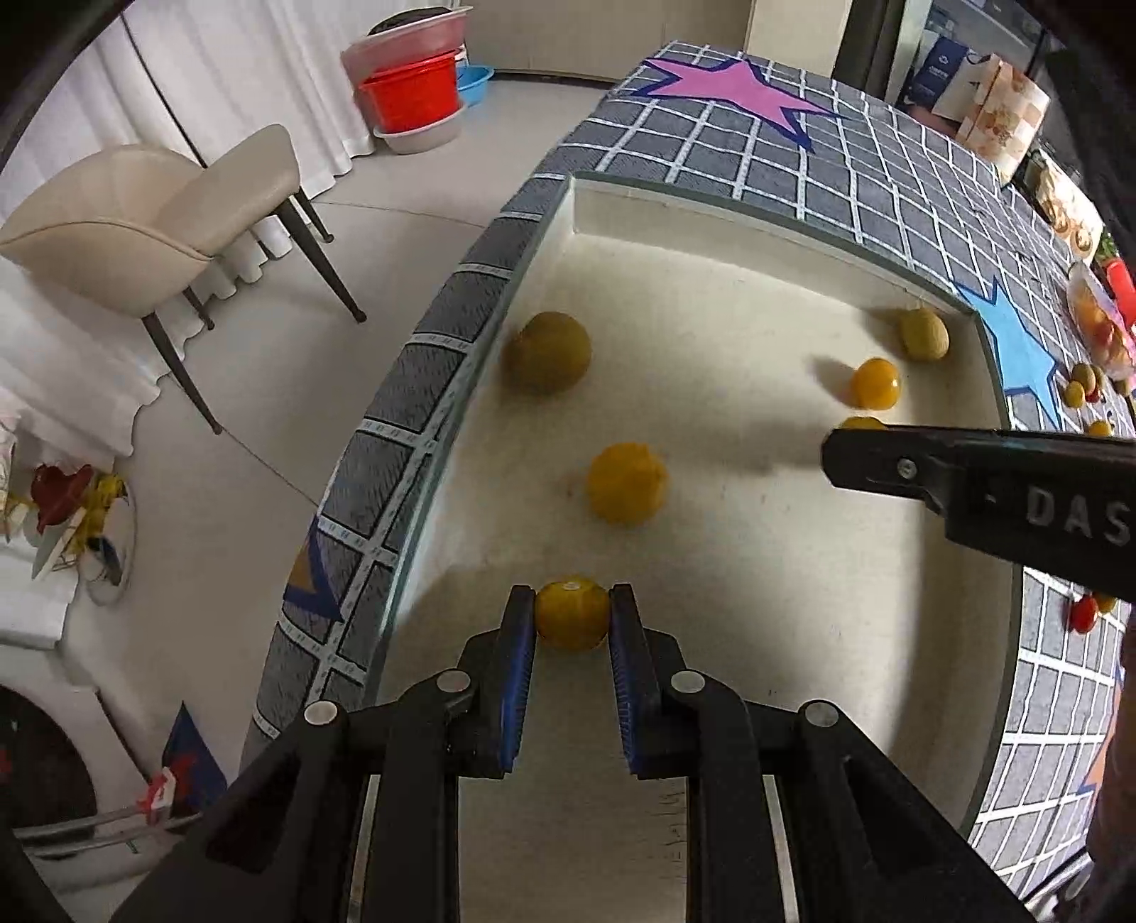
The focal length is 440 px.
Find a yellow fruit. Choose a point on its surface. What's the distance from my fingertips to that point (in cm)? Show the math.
Where the fingertips would meet: at (571, 598), depth ≈ 13.1 cm
Yellow fruit: at (625, 478), depth ≈ 12.3 cm
Ahead = object depth − fingertip depth = 12.3 − 13.1 = -0.8 cm
Right of the fingertips ≈ 1.5 cm
Down from the fingertips ≈ -3.6 cm
Straight-line distance = √(ahead² + right² + down²) = √((-0.8)² + 1.5² + (-3.6)²) = 4.0 cm
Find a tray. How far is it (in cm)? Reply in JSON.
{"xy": [731, 325], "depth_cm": 16.4}
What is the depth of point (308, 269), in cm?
94.5
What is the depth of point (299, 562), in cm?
14.7
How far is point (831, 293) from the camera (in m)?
0.169
